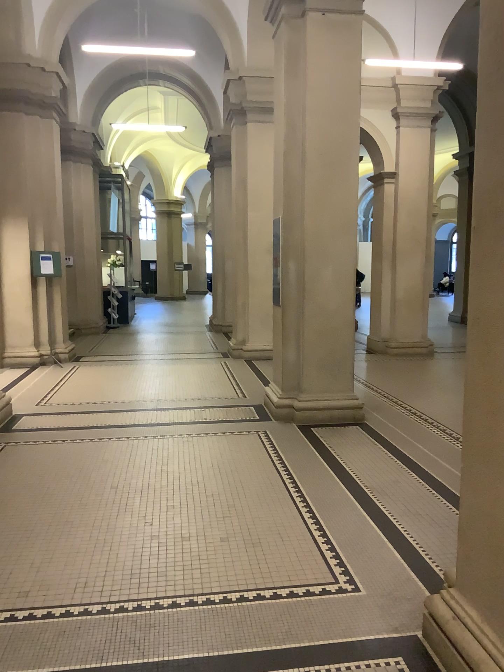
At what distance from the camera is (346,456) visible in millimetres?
4551

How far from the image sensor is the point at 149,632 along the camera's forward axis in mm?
2371

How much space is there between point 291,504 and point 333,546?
60 cm

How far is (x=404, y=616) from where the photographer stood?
2488 mm

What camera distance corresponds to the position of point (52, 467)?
4.28m

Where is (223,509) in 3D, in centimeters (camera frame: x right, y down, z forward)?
(-18, 116, 357)

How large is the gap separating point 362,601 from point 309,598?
0.24 metres

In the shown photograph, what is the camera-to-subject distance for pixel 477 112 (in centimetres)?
201

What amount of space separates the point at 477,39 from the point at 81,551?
302cm

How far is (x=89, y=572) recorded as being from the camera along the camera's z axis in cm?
283

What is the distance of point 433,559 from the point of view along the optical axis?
2982mm

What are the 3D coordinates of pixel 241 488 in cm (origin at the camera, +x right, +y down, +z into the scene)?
(-7, 112, 392)

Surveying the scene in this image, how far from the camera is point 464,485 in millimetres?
2172

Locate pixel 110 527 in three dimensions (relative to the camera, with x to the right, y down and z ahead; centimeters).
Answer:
(-83, 118, 330)

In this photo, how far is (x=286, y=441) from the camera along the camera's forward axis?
196 inches

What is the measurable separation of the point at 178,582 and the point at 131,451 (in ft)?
6.67
